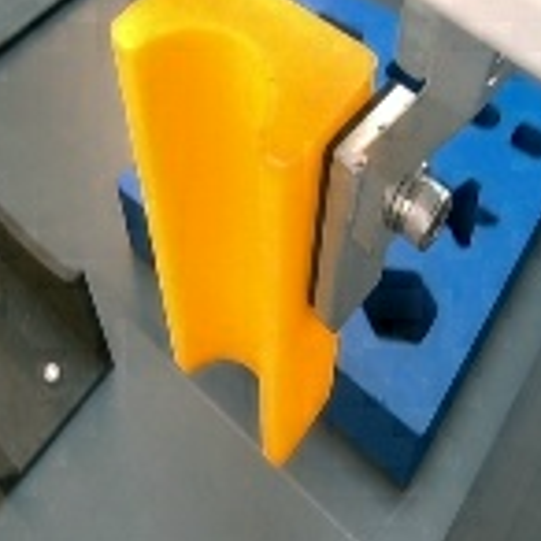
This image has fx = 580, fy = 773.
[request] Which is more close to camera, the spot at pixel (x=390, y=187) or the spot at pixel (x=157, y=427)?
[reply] The spot at pixel (x=390, y=187)
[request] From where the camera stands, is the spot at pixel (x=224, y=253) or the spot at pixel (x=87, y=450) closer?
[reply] The spot at pixel (x=224, y=253)
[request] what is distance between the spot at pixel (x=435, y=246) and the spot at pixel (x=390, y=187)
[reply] 25.4cm
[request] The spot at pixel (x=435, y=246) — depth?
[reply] 35.1cm
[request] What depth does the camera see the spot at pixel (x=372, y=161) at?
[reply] 10.4cm
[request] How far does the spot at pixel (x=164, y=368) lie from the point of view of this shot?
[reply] 37.1cm
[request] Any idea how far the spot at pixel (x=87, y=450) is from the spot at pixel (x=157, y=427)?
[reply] 4.4cm
